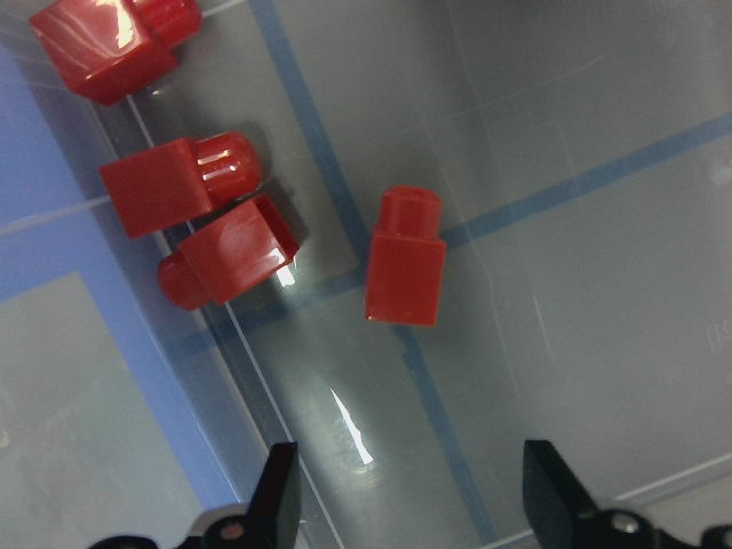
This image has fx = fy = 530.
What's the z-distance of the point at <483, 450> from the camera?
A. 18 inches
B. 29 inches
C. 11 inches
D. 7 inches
C
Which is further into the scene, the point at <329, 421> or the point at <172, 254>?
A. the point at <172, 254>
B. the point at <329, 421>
B
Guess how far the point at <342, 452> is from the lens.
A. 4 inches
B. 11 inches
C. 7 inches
B
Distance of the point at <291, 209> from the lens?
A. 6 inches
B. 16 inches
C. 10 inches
C
